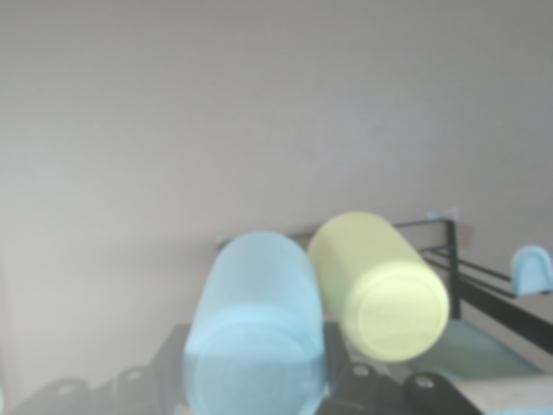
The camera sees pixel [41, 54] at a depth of 12.4 inches.
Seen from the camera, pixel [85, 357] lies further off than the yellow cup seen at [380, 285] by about 6.6 inches.
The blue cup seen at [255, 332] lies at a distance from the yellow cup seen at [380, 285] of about 3.0 inches.
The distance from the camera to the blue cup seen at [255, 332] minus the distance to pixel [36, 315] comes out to -8.3 inches.
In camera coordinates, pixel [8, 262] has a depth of 13.0 inches.
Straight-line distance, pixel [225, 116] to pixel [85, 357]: 11.1 inches.
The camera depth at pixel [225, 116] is 12.7 inches.
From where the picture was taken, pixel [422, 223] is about 13.2 inches away.
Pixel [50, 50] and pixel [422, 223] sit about 15.6 inches from each other.
